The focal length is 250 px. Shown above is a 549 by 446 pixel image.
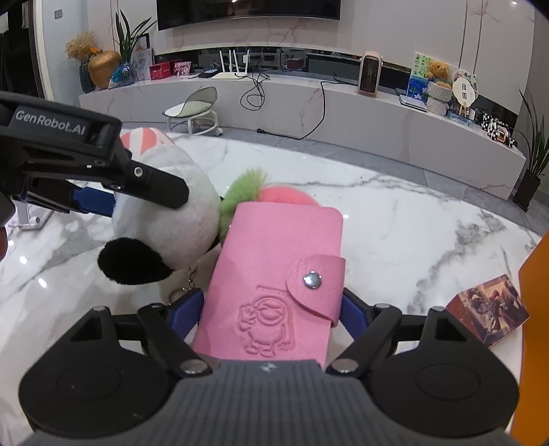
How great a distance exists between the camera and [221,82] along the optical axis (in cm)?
127.2

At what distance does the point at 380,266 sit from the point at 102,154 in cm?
22.6

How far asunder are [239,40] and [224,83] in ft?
1.234

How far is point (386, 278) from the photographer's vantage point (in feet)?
0.692

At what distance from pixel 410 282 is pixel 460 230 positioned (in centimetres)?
12.9

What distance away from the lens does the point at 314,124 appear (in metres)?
1.269

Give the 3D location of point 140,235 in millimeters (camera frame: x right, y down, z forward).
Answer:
(-74, 2, 135)

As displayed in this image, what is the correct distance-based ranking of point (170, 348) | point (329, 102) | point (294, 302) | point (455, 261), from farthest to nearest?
point (329, 102) → point (455, 261) → point (294, 302) → point (170, 348)

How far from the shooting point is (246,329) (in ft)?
0.364

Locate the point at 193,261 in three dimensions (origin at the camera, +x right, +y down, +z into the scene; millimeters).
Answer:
(-51, 20, 167)

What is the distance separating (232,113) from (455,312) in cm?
148.2

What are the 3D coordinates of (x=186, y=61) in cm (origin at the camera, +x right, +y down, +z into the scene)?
(-60.4, -123.7, 151.2)

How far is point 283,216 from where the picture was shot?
0.149 metres

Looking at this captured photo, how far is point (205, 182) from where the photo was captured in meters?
0.166

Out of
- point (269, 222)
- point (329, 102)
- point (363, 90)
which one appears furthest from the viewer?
point (329, 102)

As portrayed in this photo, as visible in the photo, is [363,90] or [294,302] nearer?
[294,302]

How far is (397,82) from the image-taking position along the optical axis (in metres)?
1.185

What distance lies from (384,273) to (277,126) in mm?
1300

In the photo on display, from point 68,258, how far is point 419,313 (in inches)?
13.83

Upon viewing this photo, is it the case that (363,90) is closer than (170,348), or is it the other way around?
(170,348)

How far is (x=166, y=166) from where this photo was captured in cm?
14.8

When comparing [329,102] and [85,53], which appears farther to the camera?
[85,53]

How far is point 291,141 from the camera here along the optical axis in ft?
4.349
